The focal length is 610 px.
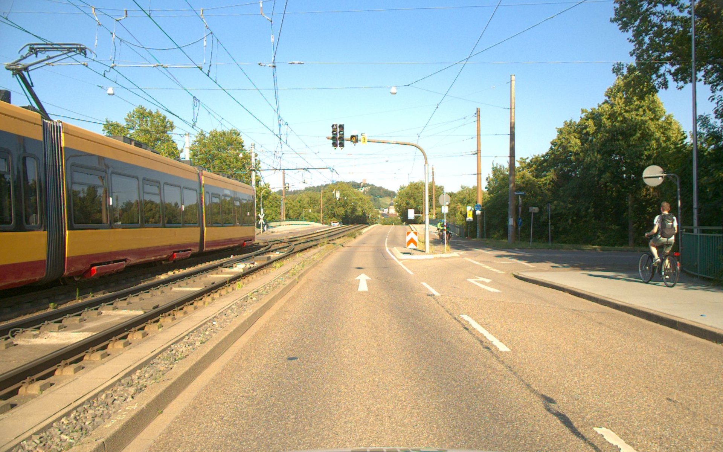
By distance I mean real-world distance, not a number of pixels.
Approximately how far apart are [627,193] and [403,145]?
833 inches

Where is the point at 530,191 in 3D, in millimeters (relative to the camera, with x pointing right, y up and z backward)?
(13298, 2421, -49658)

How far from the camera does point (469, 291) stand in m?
14.1

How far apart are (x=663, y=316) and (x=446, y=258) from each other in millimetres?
17980

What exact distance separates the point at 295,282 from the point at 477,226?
4310 centimetres

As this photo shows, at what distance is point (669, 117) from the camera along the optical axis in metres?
40.8

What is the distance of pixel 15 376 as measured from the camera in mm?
5483

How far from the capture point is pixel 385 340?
800cm

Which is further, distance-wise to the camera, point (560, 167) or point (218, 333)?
point (560, 167)

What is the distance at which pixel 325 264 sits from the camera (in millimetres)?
22734

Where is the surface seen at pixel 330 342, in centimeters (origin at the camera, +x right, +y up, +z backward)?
(-49, -150, -796)

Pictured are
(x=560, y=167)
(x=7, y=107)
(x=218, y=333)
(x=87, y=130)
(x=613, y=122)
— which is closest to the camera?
(x=218, y=333)

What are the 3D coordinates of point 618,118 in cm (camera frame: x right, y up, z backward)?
(1742, 691, -4223)

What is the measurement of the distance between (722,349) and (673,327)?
1.68 meters

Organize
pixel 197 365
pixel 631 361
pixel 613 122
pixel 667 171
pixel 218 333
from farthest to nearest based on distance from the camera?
pixel 613 122 > pixel 667 171 > pixel 218 333 > pixel 631 361 > pixel 197 365

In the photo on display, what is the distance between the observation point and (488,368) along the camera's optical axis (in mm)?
6619

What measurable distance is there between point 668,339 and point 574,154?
3795 cm

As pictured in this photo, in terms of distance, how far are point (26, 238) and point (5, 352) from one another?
13.0 ft

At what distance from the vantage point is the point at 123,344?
7538mm

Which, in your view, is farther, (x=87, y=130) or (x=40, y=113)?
(x=87, y=130)

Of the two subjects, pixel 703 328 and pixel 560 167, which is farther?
pixel 560 167

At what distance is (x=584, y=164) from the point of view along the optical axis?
43.3 meters

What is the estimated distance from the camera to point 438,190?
93.5ft
